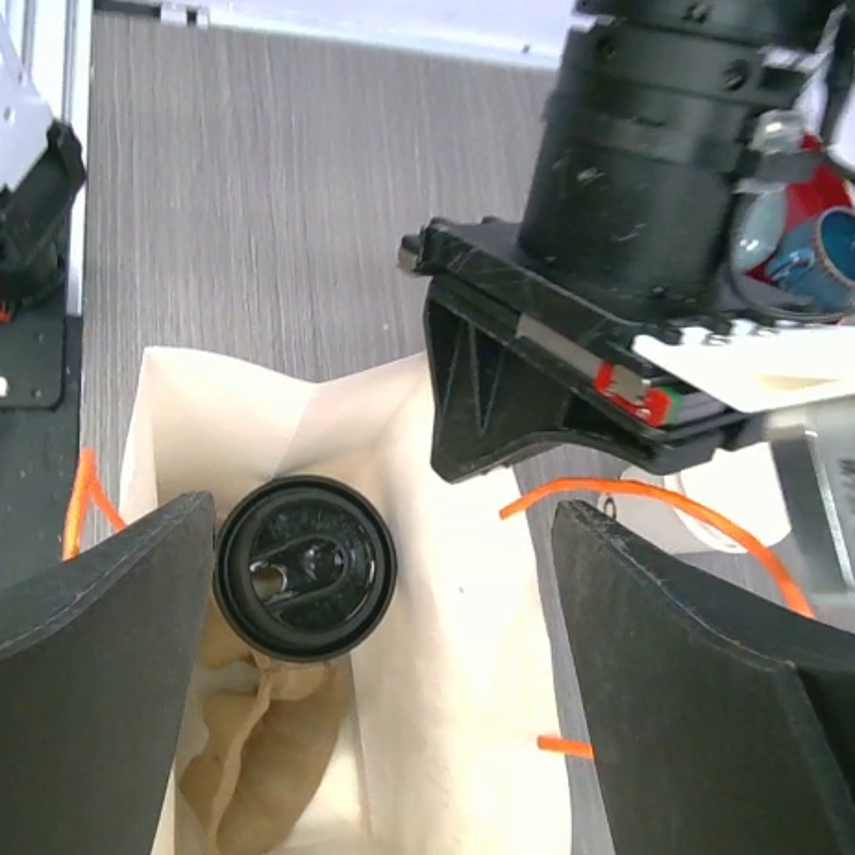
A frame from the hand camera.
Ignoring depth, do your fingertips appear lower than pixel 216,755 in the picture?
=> No.
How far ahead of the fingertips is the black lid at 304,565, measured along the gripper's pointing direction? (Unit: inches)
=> Estimated 3.3 inches.
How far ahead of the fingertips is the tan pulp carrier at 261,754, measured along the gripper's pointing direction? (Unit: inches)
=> Estimated 1.7 inches.
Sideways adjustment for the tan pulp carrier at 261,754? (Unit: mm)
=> I'd say 75 millimetres left.
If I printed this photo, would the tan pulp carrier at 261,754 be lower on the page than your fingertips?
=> Yes.
